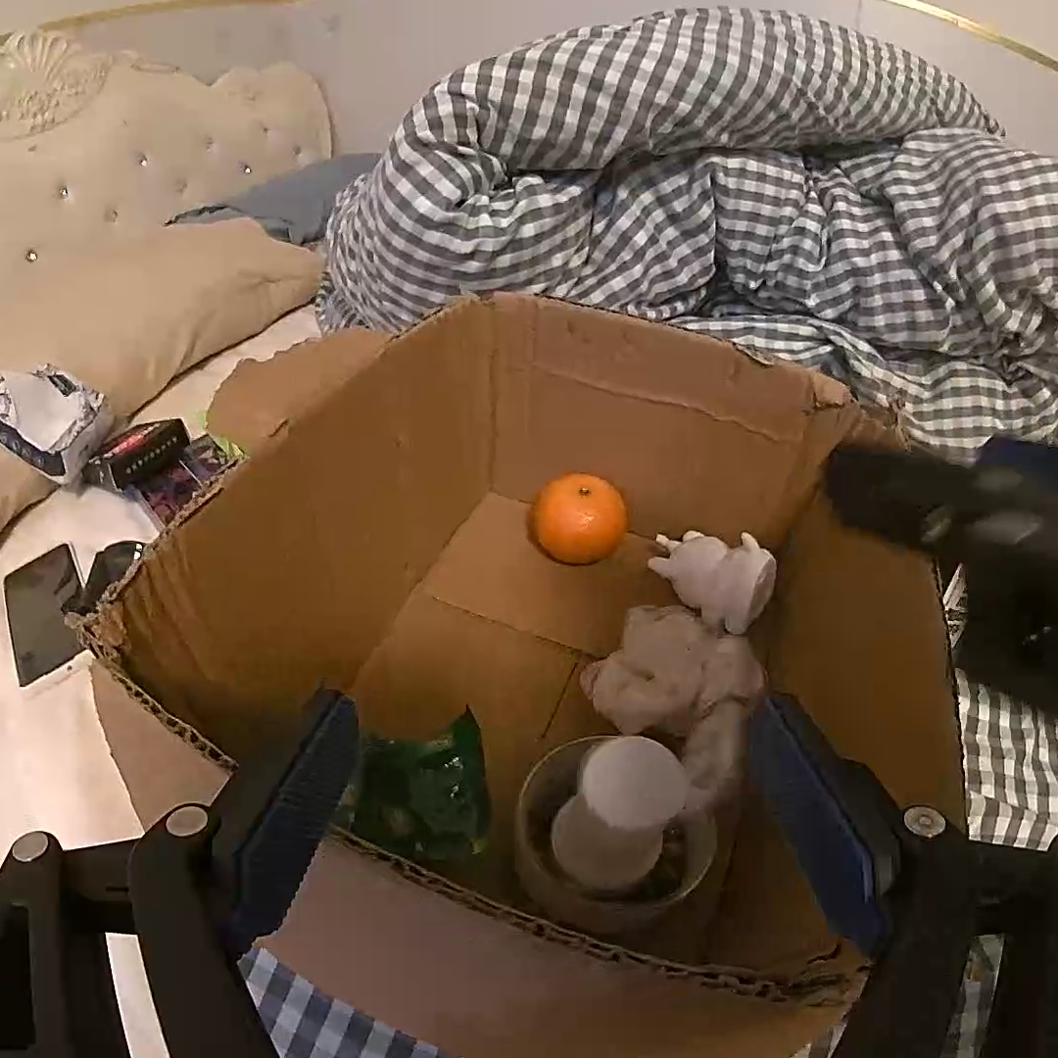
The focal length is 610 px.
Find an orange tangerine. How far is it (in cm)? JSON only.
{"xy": [580, 517], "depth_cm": 34.7}
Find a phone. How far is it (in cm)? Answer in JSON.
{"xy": [42, 608], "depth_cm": 32.3}
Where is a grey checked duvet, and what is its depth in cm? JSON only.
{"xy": [772, 182], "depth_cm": 42.0}
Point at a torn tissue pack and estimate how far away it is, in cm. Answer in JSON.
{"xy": [42, 417], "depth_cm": 34.7}
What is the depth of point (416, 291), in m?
0.400
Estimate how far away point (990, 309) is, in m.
0.369
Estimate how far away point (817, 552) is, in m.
0.301
